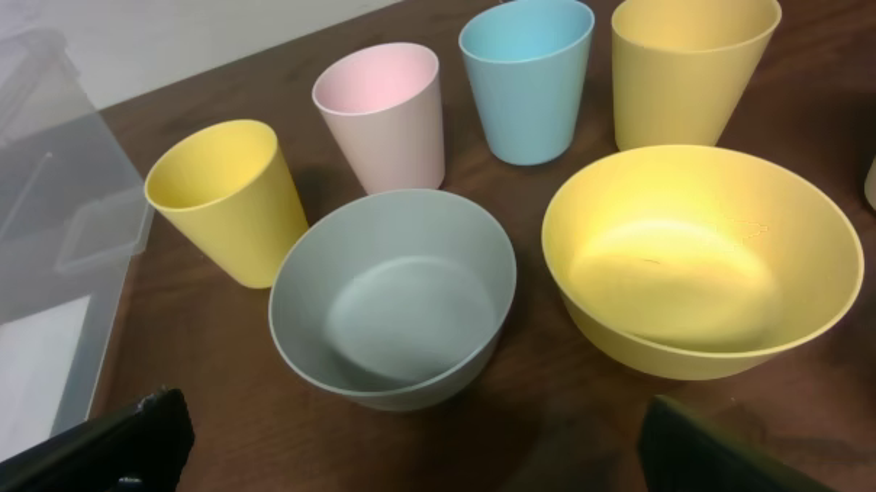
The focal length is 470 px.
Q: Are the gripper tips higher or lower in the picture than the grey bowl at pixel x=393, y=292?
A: Lower
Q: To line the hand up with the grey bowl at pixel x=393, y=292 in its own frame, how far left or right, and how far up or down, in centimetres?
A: Left by 0.9 cm, then down by 6.0 cm
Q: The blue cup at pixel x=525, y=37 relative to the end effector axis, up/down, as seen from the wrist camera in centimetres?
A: Up by 7.6 cm
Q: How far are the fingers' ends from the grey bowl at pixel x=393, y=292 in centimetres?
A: 17.9 cm
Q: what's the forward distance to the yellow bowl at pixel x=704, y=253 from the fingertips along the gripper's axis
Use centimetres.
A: 15.1 cm
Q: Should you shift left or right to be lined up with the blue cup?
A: Right
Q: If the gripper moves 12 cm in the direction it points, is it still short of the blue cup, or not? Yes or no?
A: Yes
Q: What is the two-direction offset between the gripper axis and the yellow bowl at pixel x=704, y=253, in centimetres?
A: Right by 15.3 cm, then down by 2.7 cm
